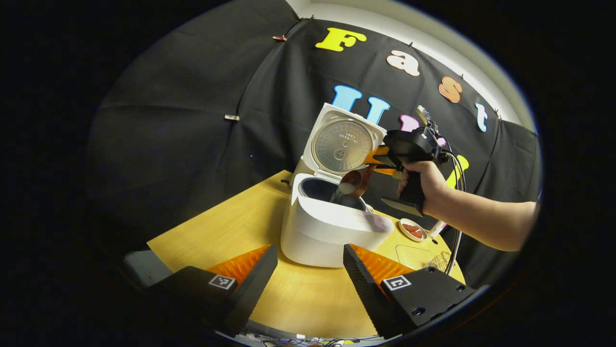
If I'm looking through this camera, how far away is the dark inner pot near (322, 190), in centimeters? about 50.3 cm
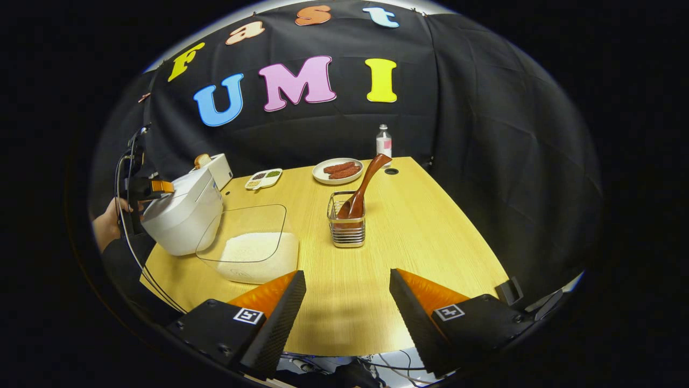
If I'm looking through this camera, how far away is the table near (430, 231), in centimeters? about 37.4 cm
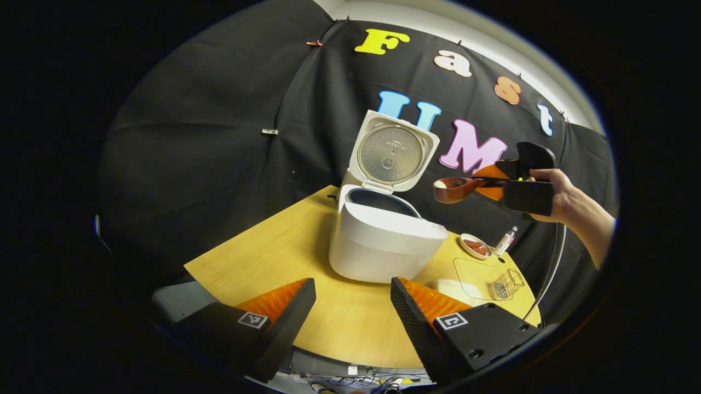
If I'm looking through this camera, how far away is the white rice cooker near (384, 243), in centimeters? about 29.3 cm
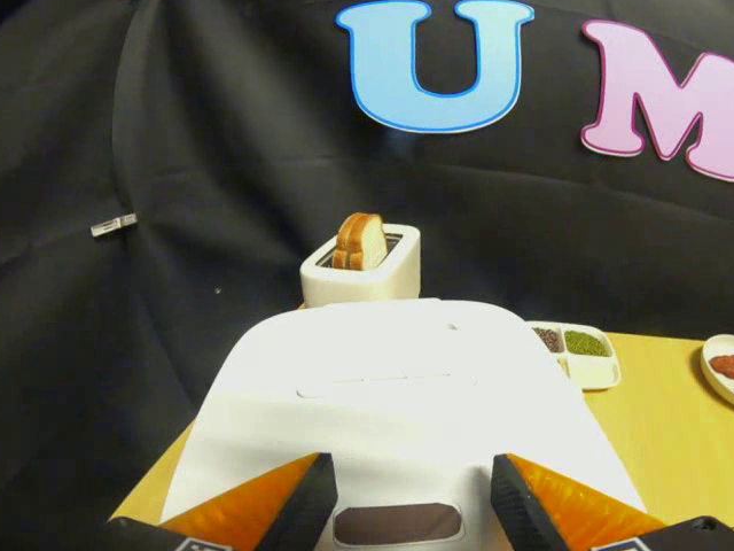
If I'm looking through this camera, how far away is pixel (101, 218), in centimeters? about 60.7 cm
